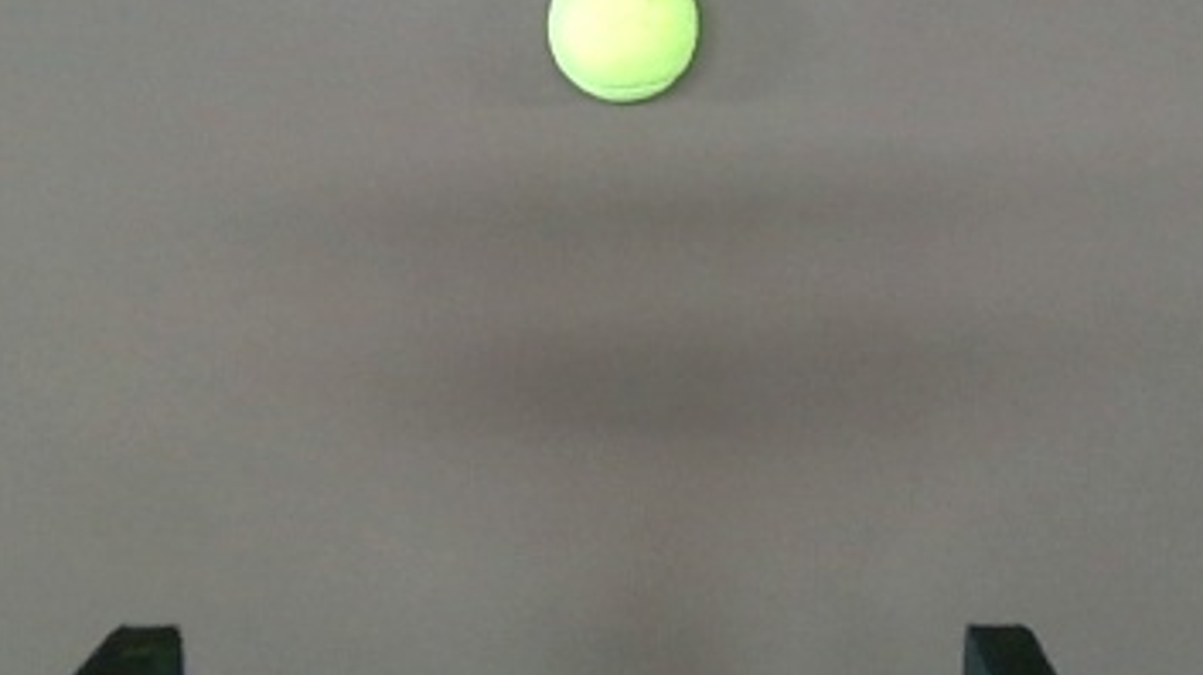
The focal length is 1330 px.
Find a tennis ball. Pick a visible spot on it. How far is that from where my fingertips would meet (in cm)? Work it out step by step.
Where the fingertips would meet: pixel (578, 647), depth ~ 16.4 cm
Tennis ball: pixel (625, 11), depth ~ 55.2 cm
Ahead = object depth - fingertip depth = 55.2 - 16.4 = 38.8 cm
Right of the fingertips ~ -0.5 cm
Down from the fingertips ~ -11.9 cm
Total distance = sqrt(ahead**2 + right**2 + down**2) = sqrt(38.8**2 + (-0.5)**2 + (-11.9)**2) = 40.6 cm
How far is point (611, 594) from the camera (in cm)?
67.4
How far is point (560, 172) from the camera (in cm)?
62.5
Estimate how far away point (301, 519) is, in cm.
67.2
